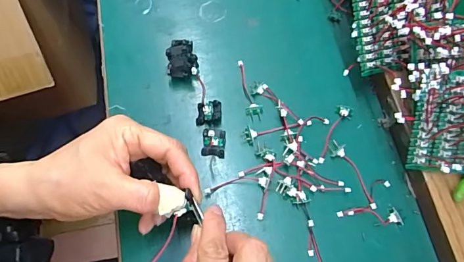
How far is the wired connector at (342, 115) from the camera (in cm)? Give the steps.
Opposite edges: (345, 106), (321, 163)
True size ≈ 5.7 cm
Apparent size = sqrt((345 - 321)^2 + (163 - 106)^2) = 62 px
Focal length ≈ 380 px
Distance = focal length * true size / apparent size = 380 * 5.7 / 62 = 34.9 cm
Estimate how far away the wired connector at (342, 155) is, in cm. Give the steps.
Opposite edges: (332, 140), (375, 209)
True size ≈ 7.1 cm
Apparent size = sqrt((375 - 332)^2 + (209 - 140)^2) = 81 px
Distance = focal length * true size / apparent size = 380 * 7.1 / 81 = 33.3 cm
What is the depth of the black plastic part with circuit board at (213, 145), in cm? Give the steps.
Opposite edges: (218, 128), (218, 158)
True size ≈ 2.6 cm
Apparent size = 158 - 128 = 30 px
Distance = focal length * true size / apparent size = 380 * 2.6 / 30 = 32.9 cm
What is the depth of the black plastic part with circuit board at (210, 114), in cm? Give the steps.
Opposite edges: (196, 118), (221, 118)
True size ≈ 2.4 cm
Apparent size = 221 - 196 = 25 px
Distance = focal length * true size / apparent size = 380 * 2.4 / 25 = 36.5 cm
